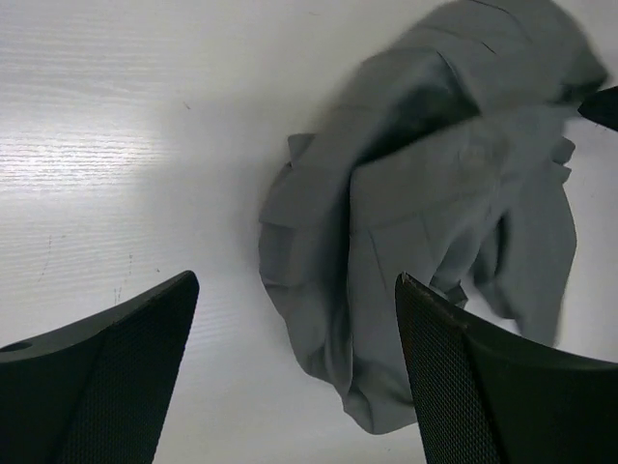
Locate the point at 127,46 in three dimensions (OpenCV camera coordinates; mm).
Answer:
(-123, -128, 256)

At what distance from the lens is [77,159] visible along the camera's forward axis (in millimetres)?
260

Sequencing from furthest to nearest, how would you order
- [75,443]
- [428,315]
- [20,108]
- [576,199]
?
1. [576,199]
2. [20,108]
3. [428,315]
4. [75,443]

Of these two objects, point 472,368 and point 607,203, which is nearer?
point 472,368

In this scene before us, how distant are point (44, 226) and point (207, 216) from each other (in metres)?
0.11

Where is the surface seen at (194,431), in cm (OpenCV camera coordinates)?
(-10.1, 17.3, 33.3)

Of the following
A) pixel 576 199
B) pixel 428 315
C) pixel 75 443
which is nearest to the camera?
pixel 75 443

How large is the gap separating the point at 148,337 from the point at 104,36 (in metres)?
0.23

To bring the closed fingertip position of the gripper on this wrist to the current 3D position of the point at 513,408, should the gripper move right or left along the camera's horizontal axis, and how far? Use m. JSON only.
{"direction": "right", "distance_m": 0.041}

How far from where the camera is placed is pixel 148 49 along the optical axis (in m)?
0.26

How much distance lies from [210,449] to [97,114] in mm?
295

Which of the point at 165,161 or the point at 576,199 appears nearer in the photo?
the point at 165,161

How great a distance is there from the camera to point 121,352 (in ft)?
0.30

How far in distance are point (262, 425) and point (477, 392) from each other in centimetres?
32.3

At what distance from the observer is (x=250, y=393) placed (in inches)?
13.51

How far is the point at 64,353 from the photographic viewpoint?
0.236 feet

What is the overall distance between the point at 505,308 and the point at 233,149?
1.102 feet

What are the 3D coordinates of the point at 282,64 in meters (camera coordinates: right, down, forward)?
(-0.021, -0.132, 0.291)

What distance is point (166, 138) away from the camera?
27.6cm

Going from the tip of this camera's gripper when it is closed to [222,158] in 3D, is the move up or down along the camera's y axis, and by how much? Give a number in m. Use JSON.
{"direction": "up", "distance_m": 0.076}

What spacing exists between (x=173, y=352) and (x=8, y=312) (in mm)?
219

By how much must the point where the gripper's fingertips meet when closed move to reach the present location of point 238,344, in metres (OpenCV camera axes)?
(-0.056, 0.078, 0.179)

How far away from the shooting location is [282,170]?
309 mm

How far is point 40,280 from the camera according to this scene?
0.880ft

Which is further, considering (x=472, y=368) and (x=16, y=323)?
(x=16, y=323)

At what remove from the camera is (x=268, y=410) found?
0.35 metres

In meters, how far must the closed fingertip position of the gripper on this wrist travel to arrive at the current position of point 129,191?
0.18
